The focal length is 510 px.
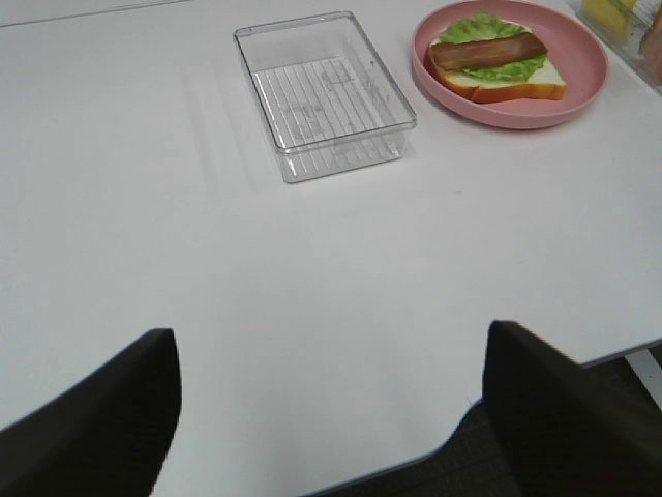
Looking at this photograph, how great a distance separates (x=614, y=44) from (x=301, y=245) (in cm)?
46.9

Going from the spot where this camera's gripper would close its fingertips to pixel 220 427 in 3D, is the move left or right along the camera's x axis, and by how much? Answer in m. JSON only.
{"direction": "left", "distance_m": 0.072}

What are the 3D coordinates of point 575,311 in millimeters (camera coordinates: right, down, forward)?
(192, 66, 401)

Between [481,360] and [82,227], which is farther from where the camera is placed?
[82,227]

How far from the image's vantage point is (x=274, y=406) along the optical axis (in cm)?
35.1

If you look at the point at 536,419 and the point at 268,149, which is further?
the point at 268,149

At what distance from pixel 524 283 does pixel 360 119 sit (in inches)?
9.17

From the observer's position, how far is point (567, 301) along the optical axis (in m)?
0.406

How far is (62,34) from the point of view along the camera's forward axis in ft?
1.997

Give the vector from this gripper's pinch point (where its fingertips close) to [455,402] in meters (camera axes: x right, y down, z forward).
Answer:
(0.087, 0.090, 0.234)

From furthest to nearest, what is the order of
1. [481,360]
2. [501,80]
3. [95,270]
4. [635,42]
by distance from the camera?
[635,42]
[501,80]
[95,270]
[481,360]

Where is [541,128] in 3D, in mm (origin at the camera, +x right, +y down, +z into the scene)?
(218, -100, 528)

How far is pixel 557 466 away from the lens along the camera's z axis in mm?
89

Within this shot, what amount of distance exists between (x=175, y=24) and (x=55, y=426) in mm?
632

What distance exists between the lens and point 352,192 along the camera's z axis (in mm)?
472

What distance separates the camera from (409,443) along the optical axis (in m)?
0.338

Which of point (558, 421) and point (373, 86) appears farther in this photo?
point (373, 86)

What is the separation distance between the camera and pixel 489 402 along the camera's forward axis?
0.386 feet

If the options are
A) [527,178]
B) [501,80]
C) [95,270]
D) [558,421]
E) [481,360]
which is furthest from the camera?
[501,80]

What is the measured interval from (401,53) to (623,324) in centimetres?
37.5

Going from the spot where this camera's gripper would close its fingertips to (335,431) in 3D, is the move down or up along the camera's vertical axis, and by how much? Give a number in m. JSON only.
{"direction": "down", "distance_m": 0.105}

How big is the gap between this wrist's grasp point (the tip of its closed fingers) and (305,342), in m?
0.266

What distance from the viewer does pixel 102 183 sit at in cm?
47.0

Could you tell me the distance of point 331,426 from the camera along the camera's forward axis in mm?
344

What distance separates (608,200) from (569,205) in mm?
38

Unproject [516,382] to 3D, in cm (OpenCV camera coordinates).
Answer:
(3.8, 3.1, 10.3)

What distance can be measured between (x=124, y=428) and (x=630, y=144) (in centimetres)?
55.7
